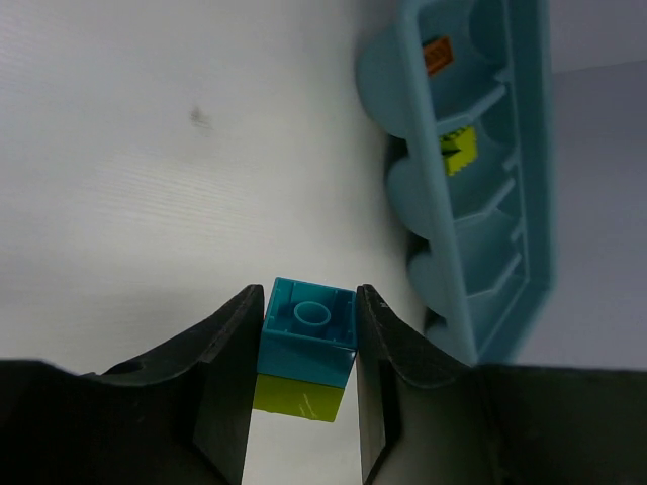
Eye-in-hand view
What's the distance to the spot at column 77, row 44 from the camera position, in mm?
Maybe 230 mm.
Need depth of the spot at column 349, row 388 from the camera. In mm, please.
Maybe 464 mm.
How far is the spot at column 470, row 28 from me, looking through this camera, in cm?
It's 50.5 cm away.
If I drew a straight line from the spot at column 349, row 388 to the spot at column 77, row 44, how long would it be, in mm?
Roughly 409 mm.
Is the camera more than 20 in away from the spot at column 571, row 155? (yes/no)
yes
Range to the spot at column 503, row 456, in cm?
It's about 3.5 cm away.
